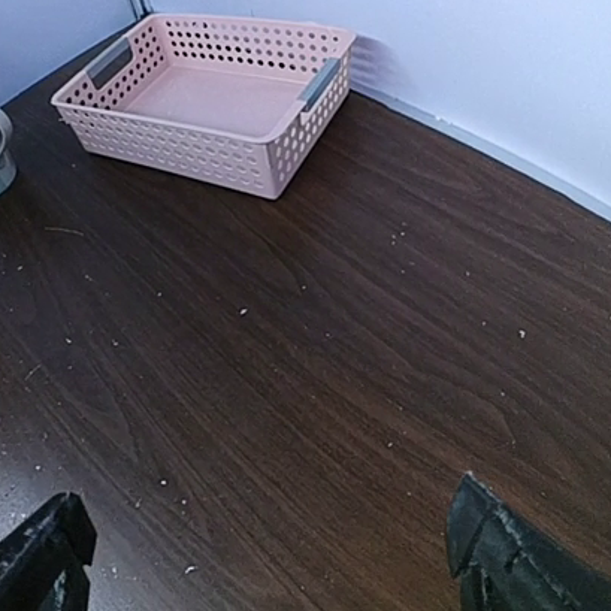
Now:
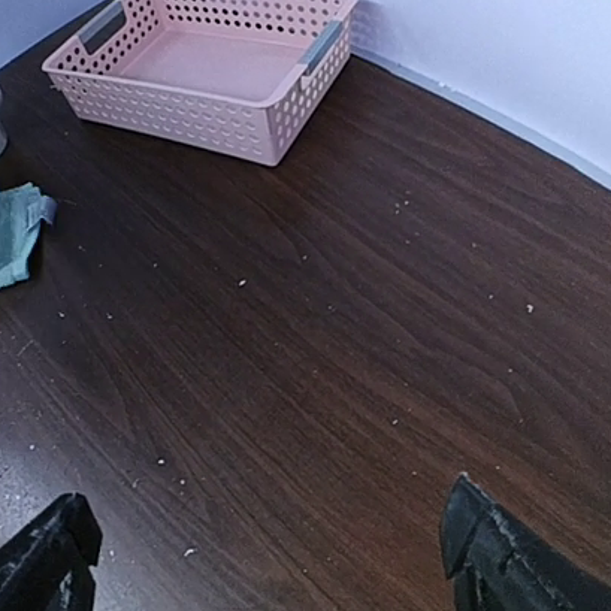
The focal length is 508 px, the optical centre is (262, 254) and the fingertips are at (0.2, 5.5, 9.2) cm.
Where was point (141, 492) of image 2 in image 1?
[143, 511]
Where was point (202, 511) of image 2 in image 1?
[203, 530]
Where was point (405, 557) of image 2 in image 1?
[400, 575]
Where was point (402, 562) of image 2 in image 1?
[397, 579]
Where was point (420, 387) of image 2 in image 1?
[414, 411]
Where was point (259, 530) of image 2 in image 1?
[258, 549]
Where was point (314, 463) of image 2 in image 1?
[311, 484]
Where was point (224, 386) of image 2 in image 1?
[225, 410]
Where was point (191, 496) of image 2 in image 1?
[193, 516]
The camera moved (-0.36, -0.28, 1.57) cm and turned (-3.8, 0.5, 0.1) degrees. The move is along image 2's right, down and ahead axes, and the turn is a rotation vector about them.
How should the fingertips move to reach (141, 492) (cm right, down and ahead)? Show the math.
In image 1: (143, 511)
Lens distortion: too large to triangulate
Depth ~ 31.7 cm
Right of the camera ~ -8.4 cm
Down from the camera ~ 16.4 cm
Offset = (right, down, depth) - fingertips = (-8.4, 16.4, 31.7) - (0.2, 5.5, 9.2) = (-8.6, 10.9, 22.5) cm
Is that point where the fingertips would close? no
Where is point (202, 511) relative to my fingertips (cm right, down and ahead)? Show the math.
In image 1: (203, 530)
Lens distortion: too large to triangulate
Depth ~ 30.4 cm
Right of the camera ~ -4.0 cm
Down from the camera ~ 17.0 cm
Offset = (right, down, depth) - fingertips = (-4.0, 17.0, 30.4) - (0.2, 5.5, 9.2) = (-4.2, 11.5, 21.2) cm
Is that point where the fingertips would close? no
